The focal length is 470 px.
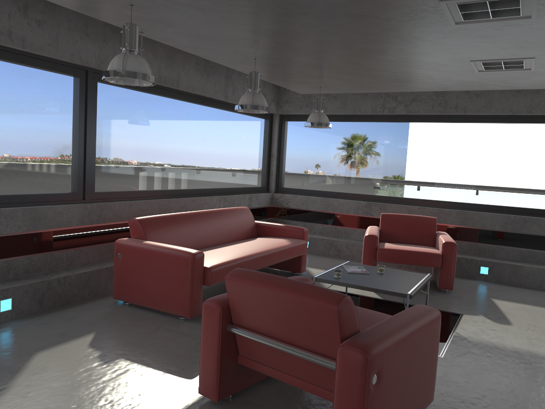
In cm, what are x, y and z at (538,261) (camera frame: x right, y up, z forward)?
(390, -84, 691)

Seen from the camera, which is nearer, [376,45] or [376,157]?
[376,45]

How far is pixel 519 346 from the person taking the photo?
429cm

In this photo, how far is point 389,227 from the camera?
6942 millimetres

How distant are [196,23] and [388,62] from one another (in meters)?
2.07

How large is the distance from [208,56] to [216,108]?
2316 millimetres

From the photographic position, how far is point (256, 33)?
4078 millimetres

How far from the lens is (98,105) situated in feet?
17.8

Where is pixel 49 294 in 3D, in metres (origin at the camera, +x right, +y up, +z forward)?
(-2.15, -0.87, 4.55)

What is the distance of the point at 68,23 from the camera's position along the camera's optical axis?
15.8ft

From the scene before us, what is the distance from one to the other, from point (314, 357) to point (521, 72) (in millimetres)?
4098

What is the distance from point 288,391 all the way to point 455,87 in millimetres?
4579

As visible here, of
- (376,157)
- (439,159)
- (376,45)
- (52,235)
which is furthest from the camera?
(376,157)

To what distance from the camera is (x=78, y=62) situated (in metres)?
4.97

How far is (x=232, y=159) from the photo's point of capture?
796cm

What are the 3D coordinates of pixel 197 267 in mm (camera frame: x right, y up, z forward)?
(-704, -589, 4410)

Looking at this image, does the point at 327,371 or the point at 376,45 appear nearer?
the point at 327,371

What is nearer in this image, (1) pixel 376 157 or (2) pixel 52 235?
(2) pixel 52 235

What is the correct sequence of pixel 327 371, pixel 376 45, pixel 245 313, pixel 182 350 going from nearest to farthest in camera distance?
pixel 327 371, pixel 245 313, pixel 182 350, pixel 376 45

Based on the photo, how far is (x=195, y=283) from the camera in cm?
441

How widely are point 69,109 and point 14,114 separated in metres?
0.63

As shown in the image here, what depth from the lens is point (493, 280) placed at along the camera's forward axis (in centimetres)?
685

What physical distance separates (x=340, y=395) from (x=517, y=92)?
20.3 ft
